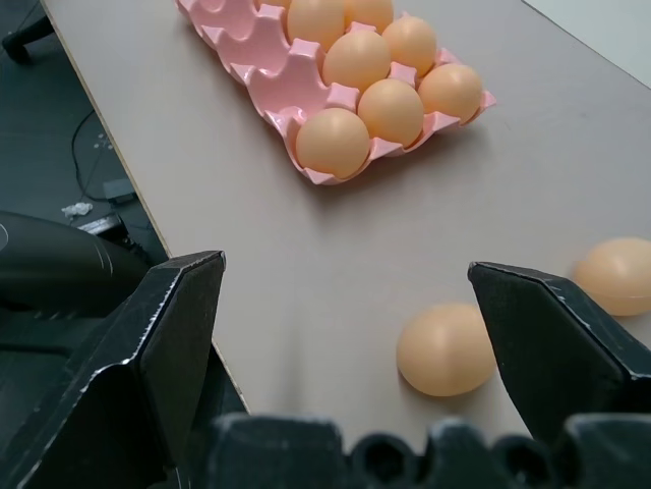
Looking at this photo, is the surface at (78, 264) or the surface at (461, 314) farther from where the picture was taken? the surface at (78, 264)
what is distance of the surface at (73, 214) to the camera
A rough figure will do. around 1029 mm
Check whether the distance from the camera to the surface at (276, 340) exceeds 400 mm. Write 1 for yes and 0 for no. 0
